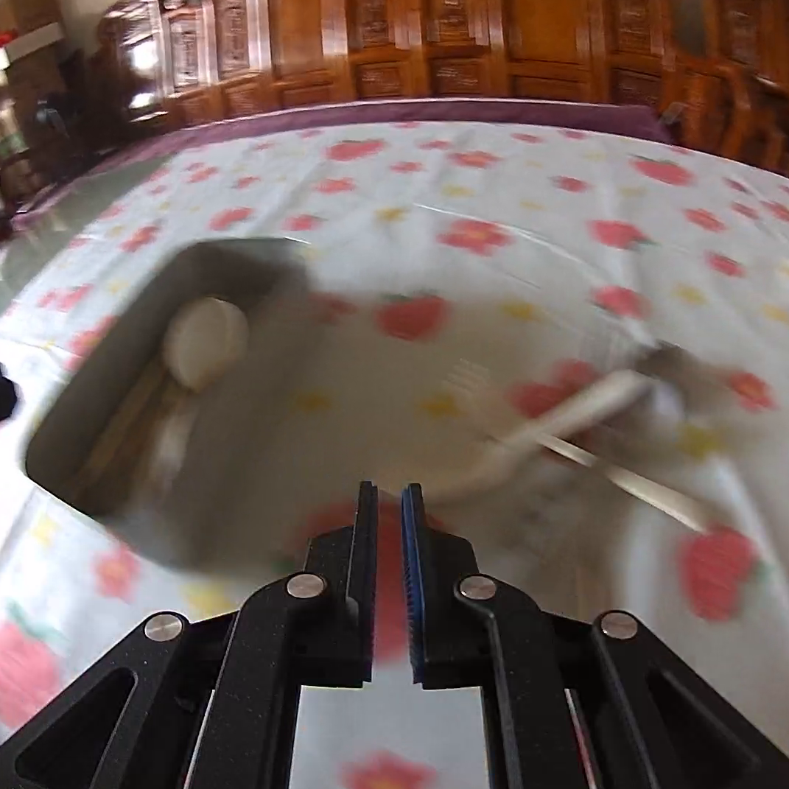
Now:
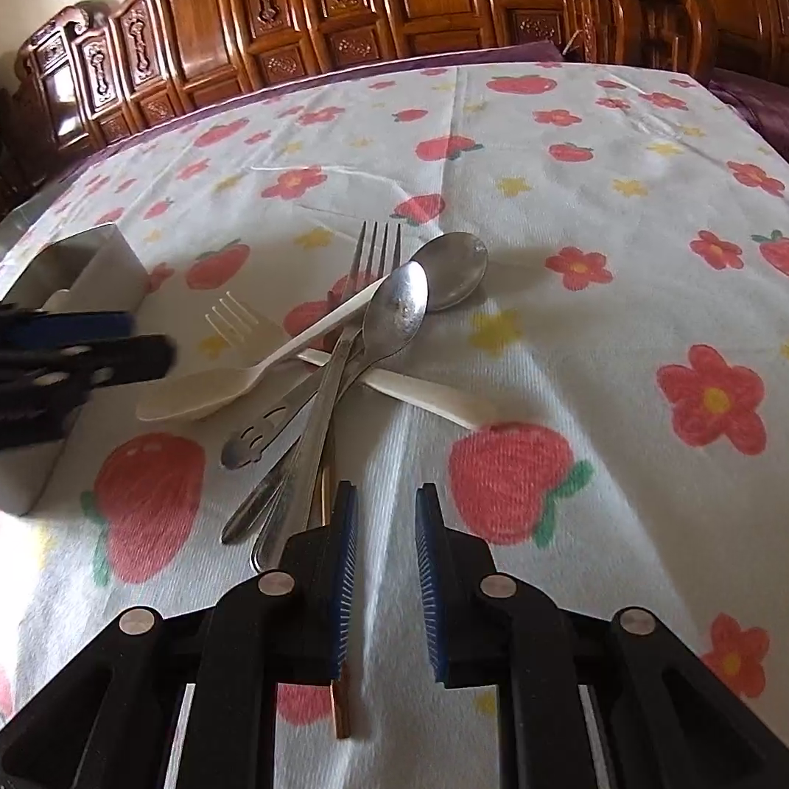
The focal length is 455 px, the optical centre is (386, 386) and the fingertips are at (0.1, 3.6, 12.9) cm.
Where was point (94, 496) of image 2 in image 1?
[295, 559]
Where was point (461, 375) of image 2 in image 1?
[679, 480]
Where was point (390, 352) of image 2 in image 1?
[631, 454]
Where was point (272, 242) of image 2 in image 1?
[475, 303]
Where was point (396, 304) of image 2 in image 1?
[651, 414]
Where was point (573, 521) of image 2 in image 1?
[757, 607]
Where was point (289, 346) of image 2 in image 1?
[531, 429]
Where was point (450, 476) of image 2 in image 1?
[682, 568]
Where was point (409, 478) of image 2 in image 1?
[652, 568]
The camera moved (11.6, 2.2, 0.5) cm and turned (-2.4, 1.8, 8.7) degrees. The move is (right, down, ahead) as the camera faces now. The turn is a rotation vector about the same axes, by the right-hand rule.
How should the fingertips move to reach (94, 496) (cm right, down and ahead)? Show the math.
In image 1: (295, 559)
Lens distortion: too large to triangulate
Depth by eye ~ 19.6 cm
Right of the camera ~ -15.2 cm
Down from the camera ~ 5.7 cm
Offset = (right, down, depth) - fingertips = (-15.2, 5.7, 19.6) - (0.1, 3.6, 12.9) = (-15.3, 2.1, 6.7) cm
Would the fingertips close on that exact spot? no
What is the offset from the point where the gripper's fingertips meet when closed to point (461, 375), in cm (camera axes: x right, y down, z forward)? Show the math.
In image 1: (679, 480)
Lens distortion: too large to triangulate
Depth by eye ~ 19.2 cm
Right of the camera = (x - centre x) * depth / focal length = (461 - 386) * 19.2 / 455 = 3.2 cm
Down from the camera = (y - centre y) * depth / focal length = (375 - 386) * 19.2 / 455 = -0.5 cm
Offset = (right, down, depth) - fingertips = (3.2, -0.5, 19.2) - (0.1, 3.6, 12.9) = (3.1, -4.1, 6.3) cm
Would the fingertips close on that exact spot? no
